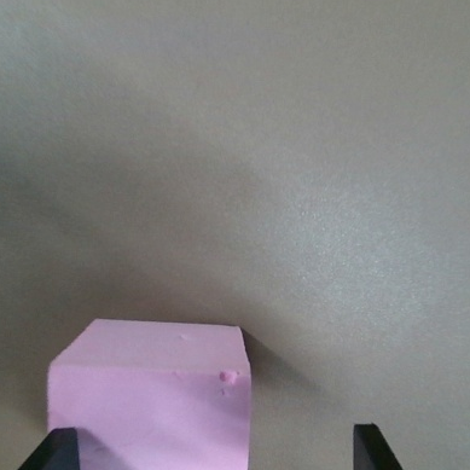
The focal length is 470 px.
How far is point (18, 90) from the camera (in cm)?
18.6
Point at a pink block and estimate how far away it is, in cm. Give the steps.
Location: (155, 393)
Opposite edges: (79, 432), (248, 434)
Apparent size = sqrt((248 - 79)^2 + (434 - 432)^2) = 169 px
True size: about 5.3 cm
Distance from the camera = focal length * true size / apparent size = 470 * 5.3 / 169 = 14.7 cm
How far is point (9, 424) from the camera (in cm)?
20.2
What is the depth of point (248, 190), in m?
0.196
